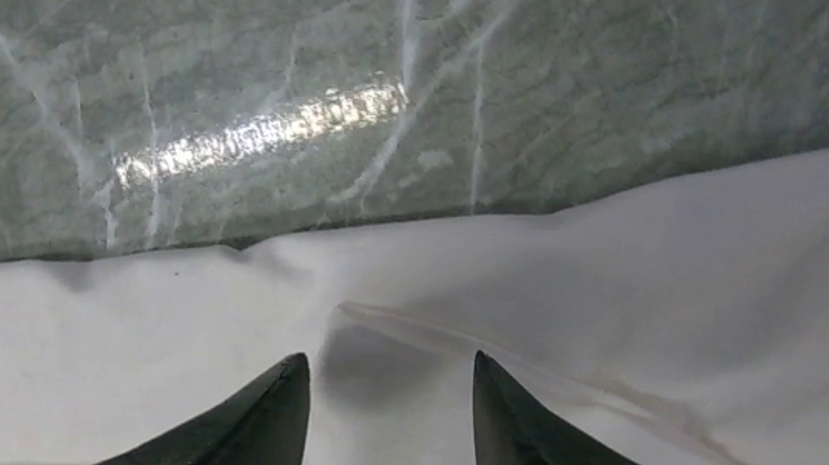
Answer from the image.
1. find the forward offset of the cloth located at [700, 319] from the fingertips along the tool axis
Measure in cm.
1.7
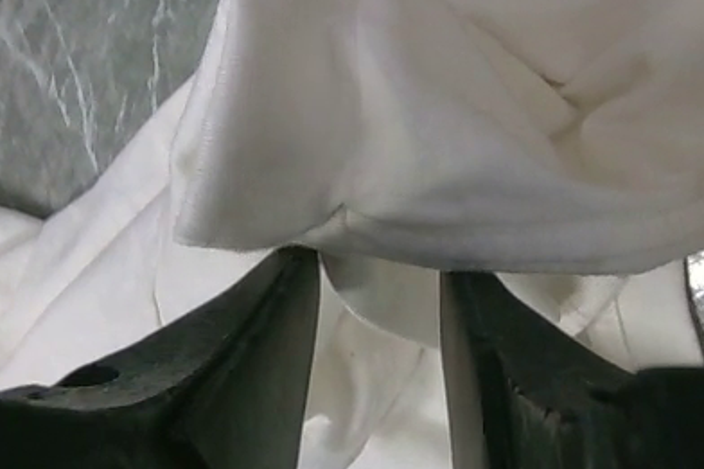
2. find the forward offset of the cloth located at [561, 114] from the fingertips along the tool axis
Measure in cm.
1.5
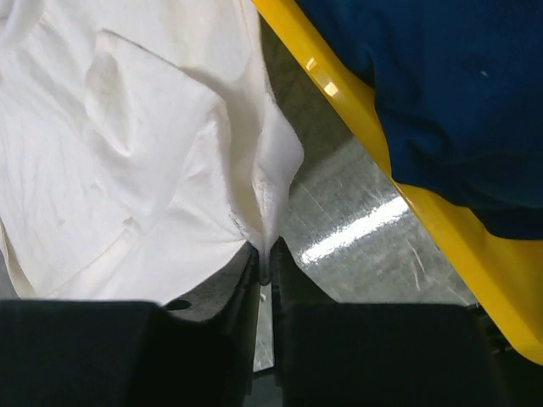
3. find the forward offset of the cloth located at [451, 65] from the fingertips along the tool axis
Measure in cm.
3.1
